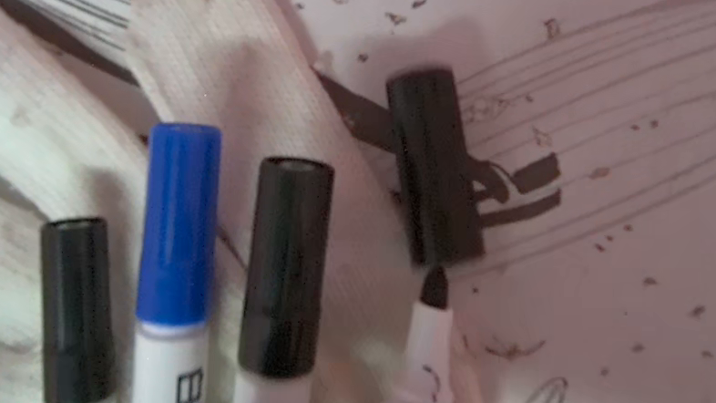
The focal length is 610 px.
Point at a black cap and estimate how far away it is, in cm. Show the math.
Pixel: (291, 225)
Edge pixels: (248, 264), (324, 272)
Span in pixels = sqrt((324 - 248)**2 + (272 - 264)**2) = 76 px
Real span ~ 1.3 cm
Distance = focal length * real span / span in pixels = 610 * 1.3 / 76 = 10.4 cm
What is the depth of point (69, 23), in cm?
14.5
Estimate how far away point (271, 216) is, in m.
0.106
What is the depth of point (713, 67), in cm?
11.2
